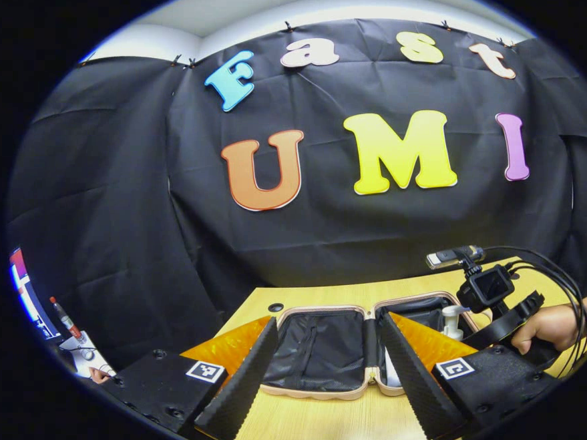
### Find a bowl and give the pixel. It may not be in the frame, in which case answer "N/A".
N/A

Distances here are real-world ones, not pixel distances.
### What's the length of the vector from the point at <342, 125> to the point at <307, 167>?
17.8 cm.

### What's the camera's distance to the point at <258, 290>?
72.2 cm.

